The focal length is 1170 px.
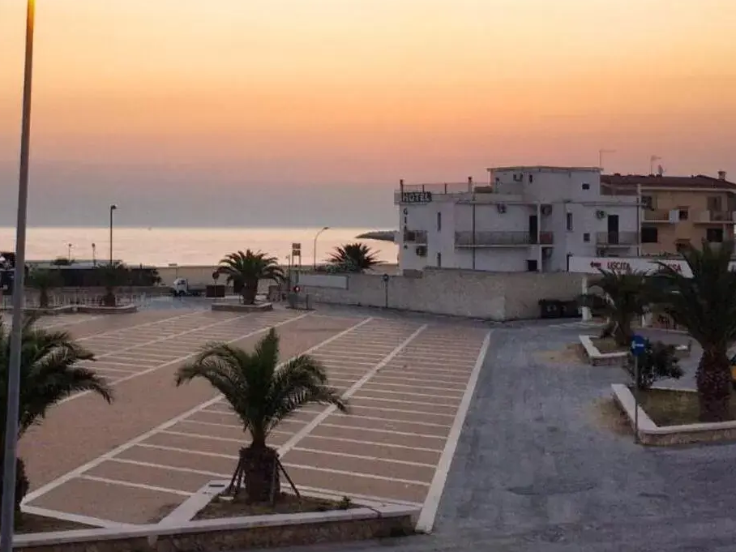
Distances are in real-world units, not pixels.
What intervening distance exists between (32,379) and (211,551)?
3.95 metres

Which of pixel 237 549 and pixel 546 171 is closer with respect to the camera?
pixel 237 549

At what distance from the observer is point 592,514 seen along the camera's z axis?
21273 millimetres

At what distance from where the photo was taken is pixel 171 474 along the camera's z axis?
23.8 metres

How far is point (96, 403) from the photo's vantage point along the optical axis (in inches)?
1334

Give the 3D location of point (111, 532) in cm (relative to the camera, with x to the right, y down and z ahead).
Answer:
(-390, 389, 1783)

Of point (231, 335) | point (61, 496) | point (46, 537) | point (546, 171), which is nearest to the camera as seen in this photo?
point (46, 537)

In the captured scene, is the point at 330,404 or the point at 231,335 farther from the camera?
the point at 231,335

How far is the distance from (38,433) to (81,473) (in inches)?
210

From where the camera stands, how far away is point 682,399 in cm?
3377

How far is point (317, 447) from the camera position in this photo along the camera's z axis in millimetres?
27161

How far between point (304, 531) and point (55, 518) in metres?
4.12

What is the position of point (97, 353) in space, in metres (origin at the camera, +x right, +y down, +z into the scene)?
(-10.67, 3.10, 45.72)

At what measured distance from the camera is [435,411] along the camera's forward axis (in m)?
32.8

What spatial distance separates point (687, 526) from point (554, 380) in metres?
19.1

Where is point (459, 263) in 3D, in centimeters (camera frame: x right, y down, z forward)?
(578, -91, 7789)

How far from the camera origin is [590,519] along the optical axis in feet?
68.3

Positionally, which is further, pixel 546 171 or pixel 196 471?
pixel 546 171

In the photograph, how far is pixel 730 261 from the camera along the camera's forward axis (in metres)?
31.5

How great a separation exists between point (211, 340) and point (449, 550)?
33.2 meters

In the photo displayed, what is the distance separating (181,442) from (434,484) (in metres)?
6.98

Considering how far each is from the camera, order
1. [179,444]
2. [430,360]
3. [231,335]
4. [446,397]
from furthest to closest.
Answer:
[231,335], [430,360], [446,397], [179,444]

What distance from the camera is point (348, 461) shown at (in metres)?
25.6
